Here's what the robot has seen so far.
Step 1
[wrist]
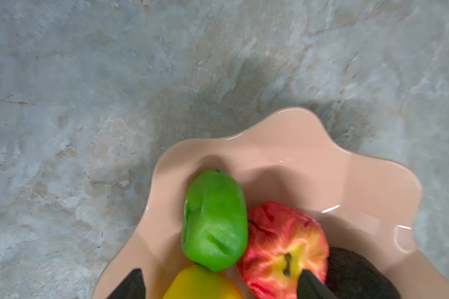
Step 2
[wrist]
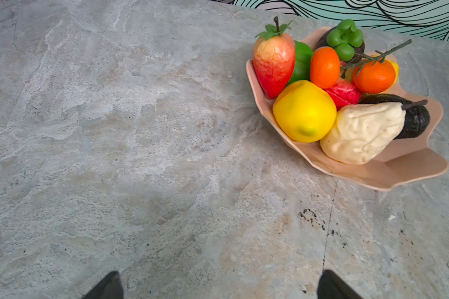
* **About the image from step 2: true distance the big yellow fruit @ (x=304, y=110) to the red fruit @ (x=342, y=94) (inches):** 3.1
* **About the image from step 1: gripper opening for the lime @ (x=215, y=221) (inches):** 1.7
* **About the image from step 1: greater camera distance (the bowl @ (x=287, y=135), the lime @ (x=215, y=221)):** bowl
